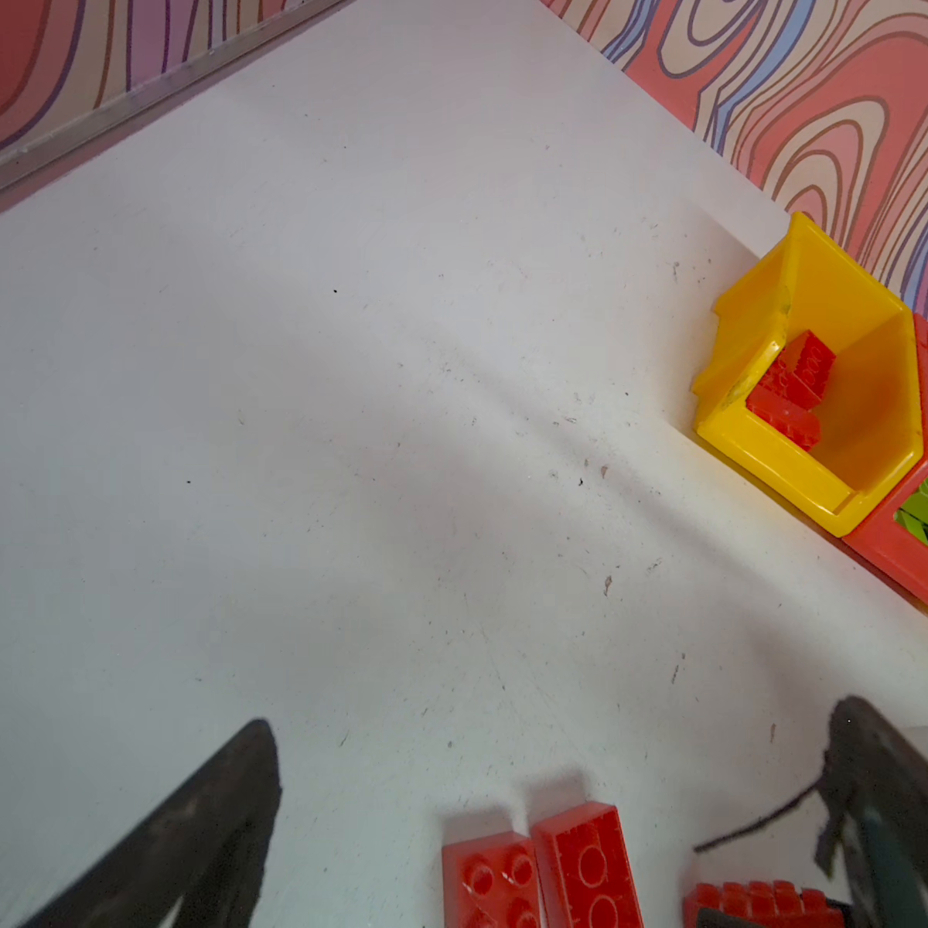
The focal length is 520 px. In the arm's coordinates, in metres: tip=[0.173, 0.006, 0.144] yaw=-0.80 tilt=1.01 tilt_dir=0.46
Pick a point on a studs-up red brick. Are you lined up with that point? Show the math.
Studs-up red brick: pixel (487, 864)
Going straight down, the gripper lands at: (353, 747)
Gap right in the image ~ 0.048 m
Gap up in the image ~ -0.035 m
Image right, in the arm's axes = (cos(yaw), sin(yaw)) = (cos(-0.80), sin(-0.80)) = (0.697, -0.717)
Image up, in the arm's axes = (-sin(yaw), cos(yaw)) = (0.717, 0.697)
Move = gap right * image right + gap up * image up = 0.048 * (0.697, -0.717) + (-0.035) * (0.717, 0.697) = (0.008, -0.059) m
New position = tip + move = (0.173, 0.006) + (0.008, -0.059) = (0.181, -0.053) m
Distance to move = sqrt(0.008**2 + (-0.059)**2) = 0.060 m
Lined up (within 0.02 m)? 0.060 >= 0.02, so no
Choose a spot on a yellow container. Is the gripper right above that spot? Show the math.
Yellow container: pixel (792, 281)
Going straight down, the gripper lands at: (353, 747)
Gap right in the image ~ 0.228 m
Gap up in the image ~ 0.245 m
Image right, in the arm's axes = (cos(yaw), sin(yaw)) = (cos(-0.80), sin(-0.80)) = (0.697, -0.717)
Image up, in the arm's axes = (-sin(yaw), cos(yaw)) = (0.717, 0.697)
Move = gap right * image right + gap up * image up = 0.228 * (0.697, -0.717) + 0.245 * (0.717, 0.697) = (0.335, 0.007) m
New position = tip + move = (0.173, 0.006) + (0.335, 0.007) = (0.508, 0.013) m
Distance to move = sqrt(0.335**2 + 0.007**2) = 0.335 m
Lined up (within 0.02 m)? 0.335 >= 0.02, so no
